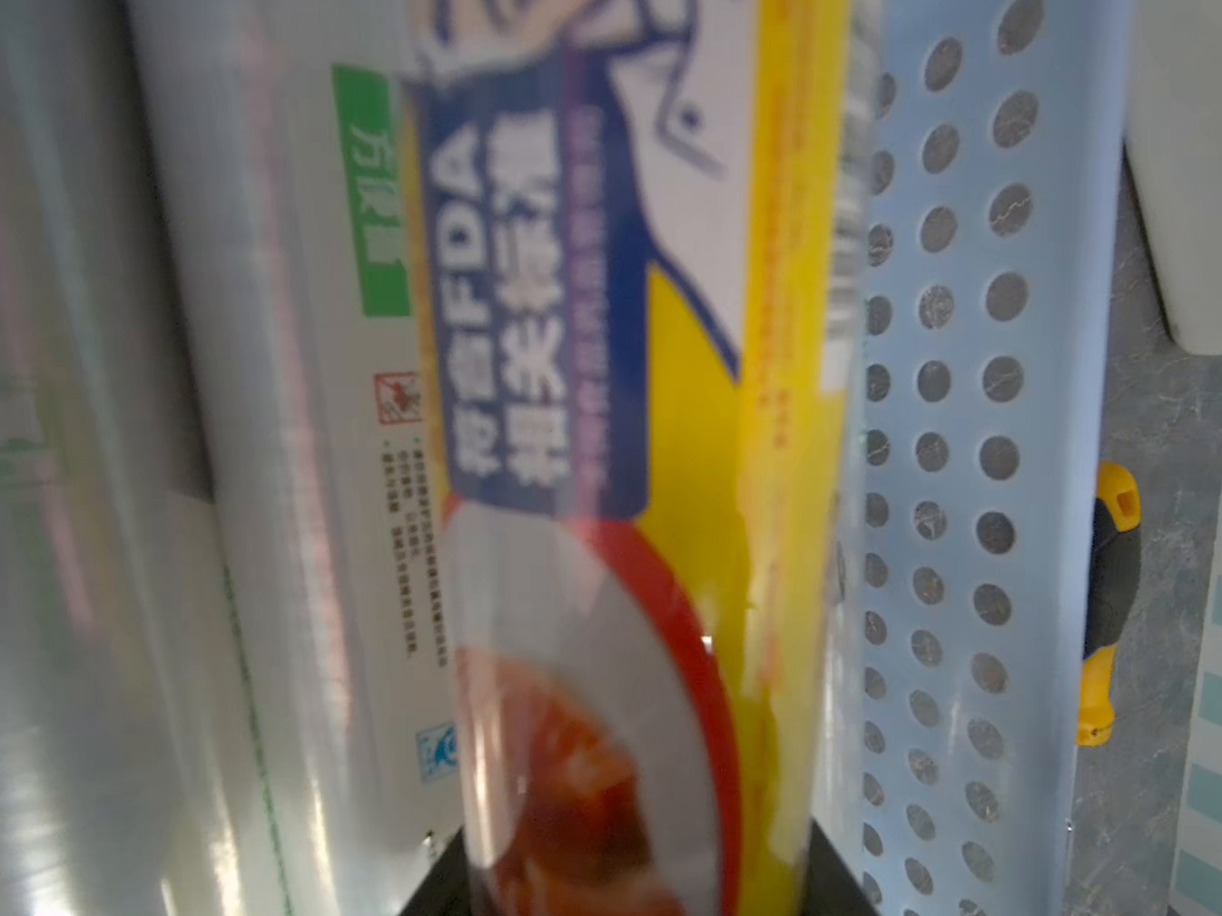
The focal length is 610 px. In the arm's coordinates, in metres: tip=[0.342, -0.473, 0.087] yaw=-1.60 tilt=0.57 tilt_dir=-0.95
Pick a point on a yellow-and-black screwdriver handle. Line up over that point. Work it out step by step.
Yellow-and-black screwdriver handle: pixel (1099, 683)
Where the gripper would land: (624, 858)
Offset right in the picture: about 0.234 m
Offset up in the picture: about -0.033 m (measured in the arm's xy plane; from this camera angle, the point appears above the landing spot)
Picture right, in the arm's axes = (cos(yaw), sin(yaw)) = (cos(-1.60), sin(-1.60)) = (-0.029, -1.000)
Picture up, in the arm's axes = (-sin(yaw), cos(yaw)) = (1.000, -0.029)
Move = offset right * picture right + offset up * picture up = 0.234 * (-0.029, -1.000) + (-0.033) * (1.000, -0.029) = (-0.040, -0.233) m
New position = tip + move = (0.342, -0.473) + (-0.040, -0.233) = (0.302, -0.706) m
Distance to move = sqrt((-0.040)^2 + (-0.233)^2) = 0.236 m
Lined up before the move (within 0.02 m)? 0.236 >= 0.02, so no
